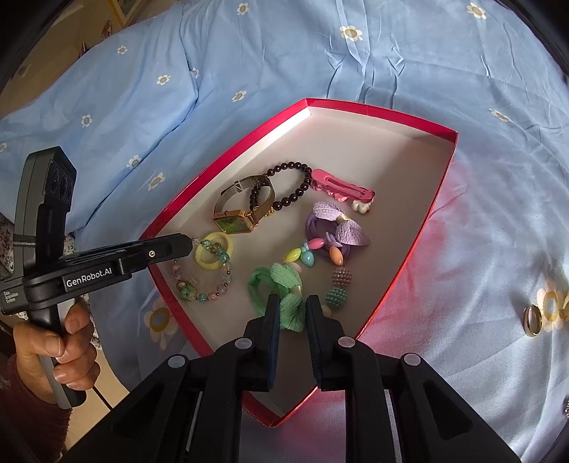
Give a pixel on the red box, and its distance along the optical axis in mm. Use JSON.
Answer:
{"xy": [409, 202], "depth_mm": 157}

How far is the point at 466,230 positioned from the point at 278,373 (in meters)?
0.169

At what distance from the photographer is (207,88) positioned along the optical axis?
1.790ft

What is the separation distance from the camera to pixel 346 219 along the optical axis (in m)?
0.149

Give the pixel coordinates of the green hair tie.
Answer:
(284, 285)

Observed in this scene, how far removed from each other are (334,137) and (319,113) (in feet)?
0.220

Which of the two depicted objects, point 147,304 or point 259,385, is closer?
point 259,385

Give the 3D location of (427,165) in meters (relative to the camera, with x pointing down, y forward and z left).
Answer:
(-0.077, 0.172, -0.135)

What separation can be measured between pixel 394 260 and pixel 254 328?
0.327 feet

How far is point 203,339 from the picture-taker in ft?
0.420

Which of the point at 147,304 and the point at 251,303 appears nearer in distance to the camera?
the point at 251,303

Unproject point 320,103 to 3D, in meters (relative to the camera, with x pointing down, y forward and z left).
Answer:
(-0.193, 0.254, -0.044)

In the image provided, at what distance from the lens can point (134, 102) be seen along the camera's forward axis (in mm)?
466

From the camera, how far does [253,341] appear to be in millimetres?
79

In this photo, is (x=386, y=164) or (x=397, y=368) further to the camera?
(x=386, y=164)

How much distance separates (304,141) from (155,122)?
564 mm

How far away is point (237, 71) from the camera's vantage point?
463 mm

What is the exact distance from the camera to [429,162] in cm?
17.3

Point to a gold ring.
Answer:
(532, 320)

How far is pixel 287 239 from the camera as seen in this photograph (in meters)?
0.172
